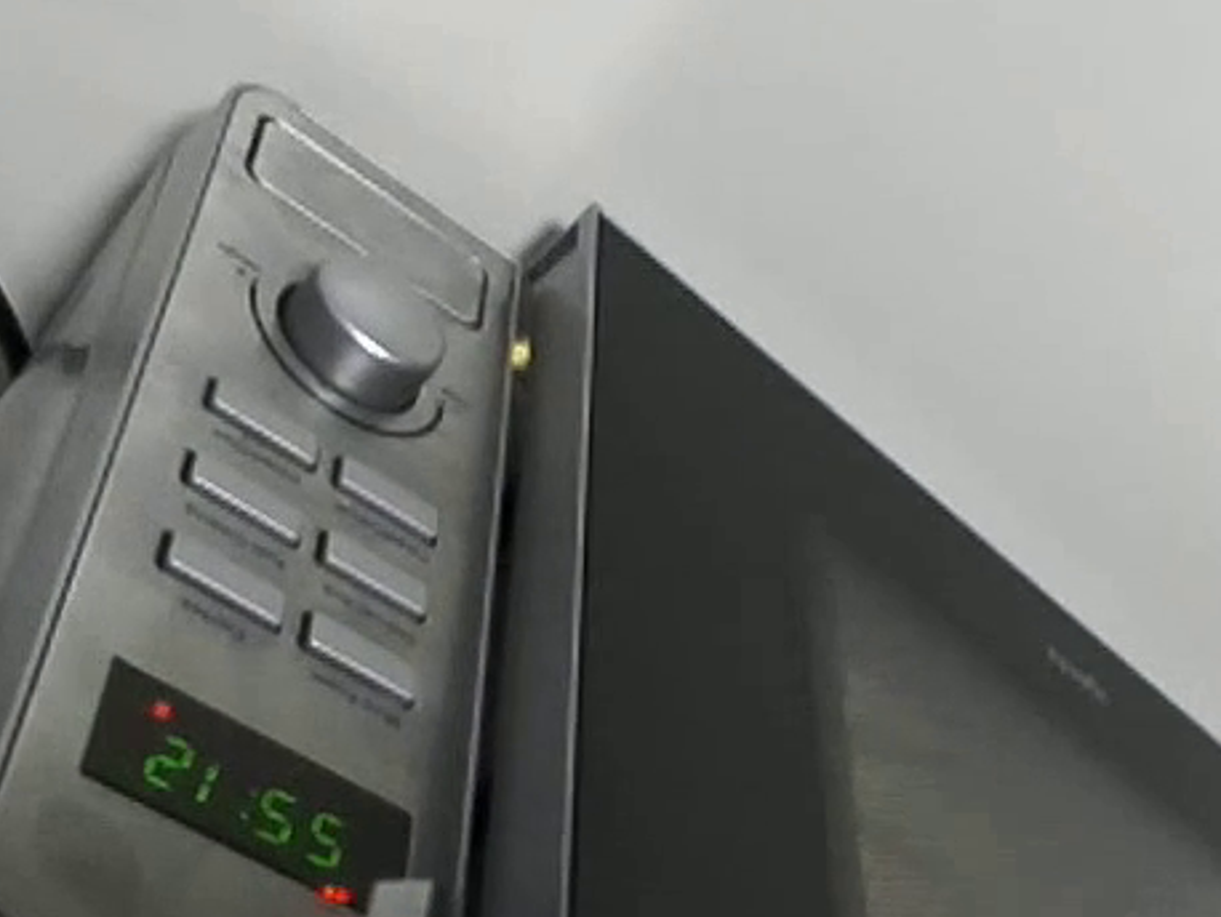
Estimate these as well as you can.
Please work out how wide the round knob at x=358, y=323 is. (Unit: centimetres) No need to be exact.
About 3 centimetres, judging by the image.
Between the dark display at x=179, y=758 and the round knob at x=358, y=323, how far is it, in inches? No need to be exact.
~4 inches
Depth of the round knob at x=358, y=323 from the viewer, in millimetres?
It's 348 millimetres away.
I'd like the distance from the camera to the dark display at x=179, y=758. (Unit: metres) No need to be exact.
Roughly 0.27 metres.
